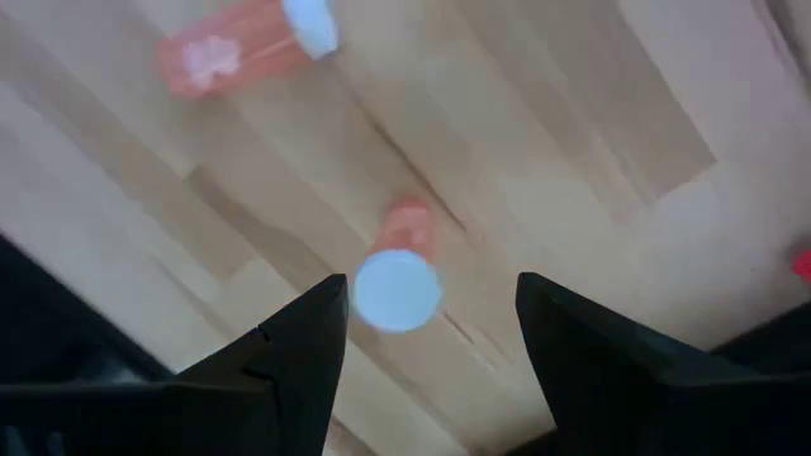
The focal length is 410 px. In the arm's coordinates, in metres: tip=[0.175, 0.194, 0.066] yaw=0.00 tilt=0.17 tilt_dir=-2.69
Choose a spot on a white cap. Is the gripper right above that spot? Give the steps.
White cap: at (398, 290)
Spot straight below the gripper: (454, 195)
Offset right in the picture ≈ -0.014 m
Offset up in the picture ≈ -0.009 m
Picture right, in the arm's axes = (cos(yaw), sin(yaw)) = (cos(0.00), sin(0.00)) = (1.000, 0.000)
Picture up, in the arm's axes = (-sin(yaw), cos(yaw)) = (0.000, 1.000)
Move = offset right · picture right + offset up · picture up = -0.014 · (1.000, 0.000) + (-0.009) · (0.000, 1.000) = (-0.014, -0.009) m
Goal = tip + move = (0.175, 0.194) + (-0.014, -0.009) = (0.161, 0.185) m
Length of the move = √((-0.014)² + (-0.009)²) = 0.017 m
Lined up (within 0.02 m)? 0.017 < 0.02, so yes
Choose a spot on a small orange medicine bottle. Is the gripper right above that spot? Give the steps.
Small orange medicine bottle: at (269, 36)
Spot straight below the gripper: (454, 195)
Offset right in the picture ≈ -0.074 m
Offset up in the picture ≈ 0.063 m
Picture right, in the arm's axes = (cos(yaw), sin(yaw)) = (cos(0.00), sin(0.00)) = (1.000, 0.000)
Picture up, in the arm's axes = (-sin(yaw), cos(yaw)) = (0.000, 1.000)
Move = offset right · picture right + offset up · picture up = -0.074 · (1.000, 0.000) + 0.063 · (0.000, 1.000) = (-0.074, 0.063) m
Goal = tip + move = (0.175, 0.194) + (-0.074, 0.063) = (0.101, 0.257) m
Length of the move = √((-0.074)² + 0.063²) = 0.097 m
Lined up (within 0.02 m)? 0.097 ≥ 0.02, so no
